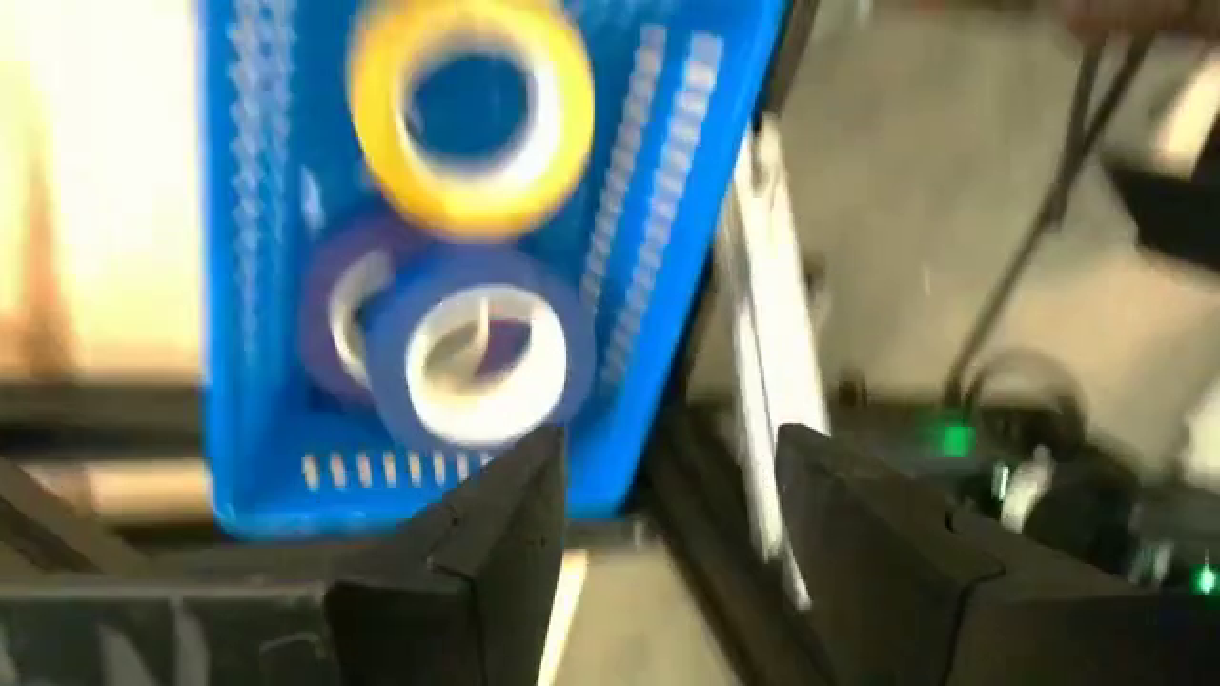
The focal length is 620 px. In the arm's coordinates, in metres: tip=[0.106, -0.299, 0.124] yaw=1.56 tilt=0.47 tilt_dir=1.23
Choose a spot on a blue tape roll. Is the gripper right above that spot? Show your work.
Blue tape roll: pixel (467, 284)
Where the gripper would land: (526, 295)
Offset right in the picture ~ -0.016 m
Offset up in the picture ~ 0.006 m
Picture right, in the arm's axes = (cos(yaw), sin(yaw)) = (cos(1.56), sin(1.56)) = (0.011, 1.000)
Picture up, in the arm's axes = (-sin(yaw), cos(yaw)) = (-1.000, 0.011)
Move = offset right * picture right + offset up * picture up = -0.016 * (0.011, 1.000) + 0.006 * (-1.000, 0.011) = (-0.006, -0.016) m
New position = tip + move = (0.106, -0.299) + (-0.006, -0.016) = (0.100, -0.315) m
Length of the move = sqrt((-0.006)**2 + (-0.016)**2) = 0.017 m
Lined up (within 0.02 m)? 0.017 < 0.02, so yes
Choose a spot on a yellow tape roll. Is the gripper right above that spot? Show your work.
Yellow tape roll: pixel (488, 202)
Where the gripper would land: (526, 295)
Offset right in the picture ~ -0.005 m
Offset up in the picture ~ 0.024 m
Picture right, in the arm's axes = (cos(yaw), sin(yaw)) = (cos(1.56), sin(1.56)) = (0.011, 1.000)
Picture up, in the arm's axes = (-sin(yaw), cos(yaw)) = (-1.000, 0.011)
Move = offset right * picture right + offset up * picture up = -0.005 * (0.011, 1.000) + 0.024 * (-1.000, 0.011) = (-0.024, -0.005) m
New position = tip + move = (0.106, -0.299) + (-0.024, -0.005) = (0.082, -0.304) m
Length of the move = sqrt((-0.024)**2 + (-0.005)**2) = 0.025 m
Lined up (within 0.02 m)? 0.025 >= 0.02, so no
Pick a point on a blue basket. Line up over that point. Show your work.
Blue basket: pixel (315, 475)
Where the gripper would land: (526, 295)
Offset right in the picture ~ -0.066 m
Offset up in the picture ~ -0.045 m
Picture right, in the arm's axes = (cos(yaw), sin(yaw)) = (cos(1.56), sin(1.56)) = (0.011, 1.000)
Picture up, in the arm's axes = (-sin(yaw), cos(yaw)) = (-1.000, 0.011)
Move = offset right * picture right + offset up * picture up = -0.066 * (0.011, 1.000) + (-0.045) * (-1.000, 0.011) = (0.044, -0.066) m
New position = tip + move = (0.106, -0.299) + (0.044, -0.066) = (0.150, -0.365) m
Length of the move = sqrt(0.044**2 + (-0.066)**2) = 0.079 m
Already lined up (within 0.02 m)? 0.079 >= 0.02, so no
